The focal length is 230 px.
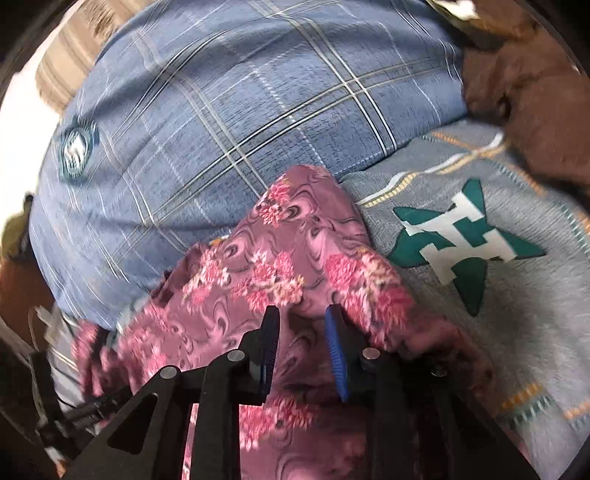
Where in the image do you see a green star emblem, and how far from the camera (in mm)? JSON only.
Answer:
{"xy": [465, 244], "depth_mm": 98}

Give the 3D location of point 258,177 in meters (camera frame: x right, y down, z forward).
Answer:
(-0.043, -0.082, 0.241)

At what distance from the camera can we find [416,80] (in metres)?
0.172

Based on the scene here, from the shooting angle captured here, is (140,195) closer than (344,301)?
No

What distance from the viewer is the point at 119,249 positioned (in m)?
0.294

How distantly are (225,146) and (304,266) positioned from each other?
0.172m

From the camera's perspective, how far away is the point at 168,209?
0.863 ft

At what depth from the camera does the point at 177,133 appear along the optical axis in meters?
0.220

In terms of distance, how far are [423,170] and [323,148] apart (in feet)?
0.349

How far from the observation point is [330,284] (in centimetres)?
12.1

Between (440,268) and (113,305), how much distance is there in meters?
0.548

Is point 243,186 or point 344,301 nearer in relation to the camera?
point 344,301

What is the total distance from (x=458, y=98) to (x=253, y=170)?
0.872 ft

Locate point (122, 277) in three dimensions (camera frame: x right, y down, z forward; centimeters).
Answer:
(-31.8, 4.7, 32.2)

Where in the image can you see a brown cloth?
[527, 96]

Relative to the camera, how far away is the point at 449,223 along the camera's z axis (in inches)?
4.44

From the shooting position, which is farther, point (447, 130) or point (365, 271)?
point (447, 130)

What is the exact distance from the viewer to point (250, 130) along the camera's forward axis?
0.710 feet

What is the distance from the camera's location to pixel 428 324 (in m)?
0.069
